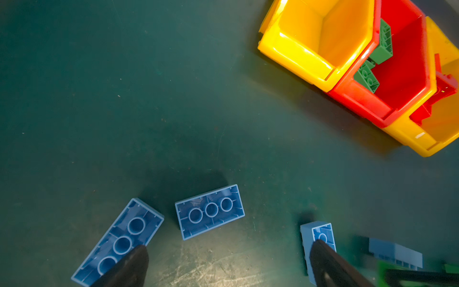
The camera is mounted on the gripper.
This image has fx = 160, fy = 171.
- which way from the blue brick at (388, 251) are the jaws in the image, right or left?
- left
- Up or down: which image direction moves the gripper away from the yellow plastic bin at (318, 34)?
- down
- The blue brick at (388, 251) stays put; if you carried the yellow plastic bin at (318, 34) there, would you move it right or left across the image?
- right
